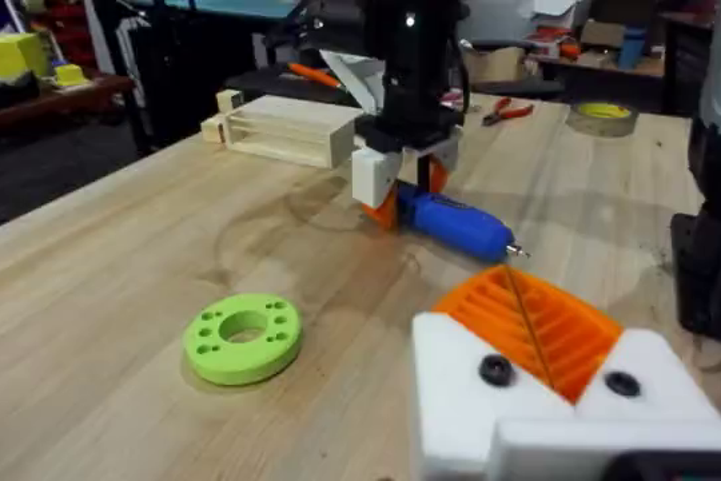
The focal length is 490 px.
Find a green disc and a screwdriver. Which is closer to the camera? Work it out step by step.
Green disc: at (243, 333), depth ≈ 39.9 cm
Screwdriver: at (463, 226), depth ≈ 47.5 cm
Comparison: 39.9 < 47.5
Closer: green disc
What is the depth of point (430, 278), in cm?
46.6
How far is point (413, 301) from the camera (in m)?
0.437
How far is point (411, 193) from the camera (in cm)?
52.7
